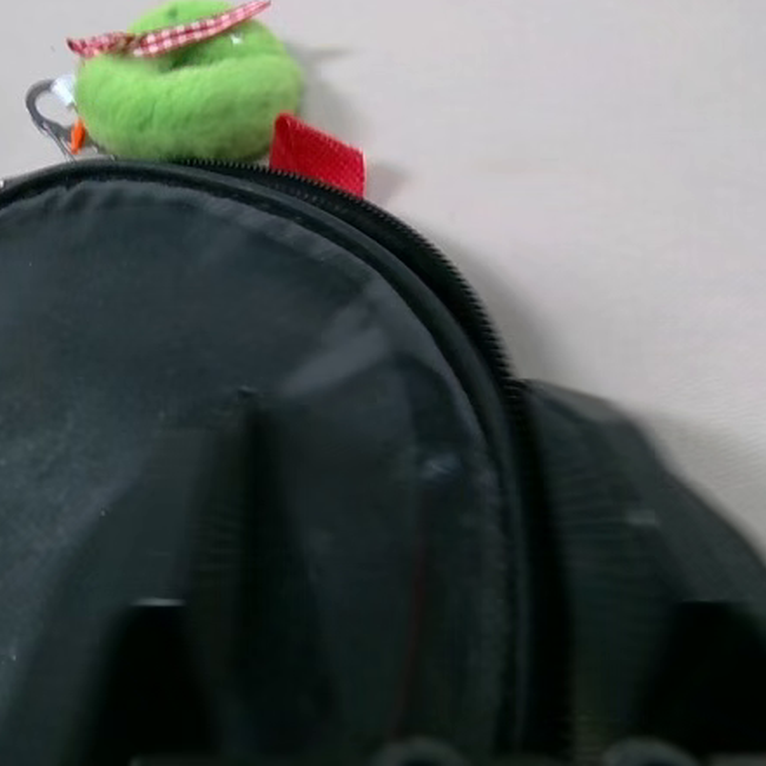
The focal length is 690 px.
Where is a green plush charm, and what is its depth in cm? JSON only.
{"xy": [207, 98], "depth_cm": 16.9}
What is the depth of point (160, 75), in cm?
17.9
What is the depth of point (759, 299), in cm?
12.4
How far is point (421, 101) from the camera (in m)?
0.185
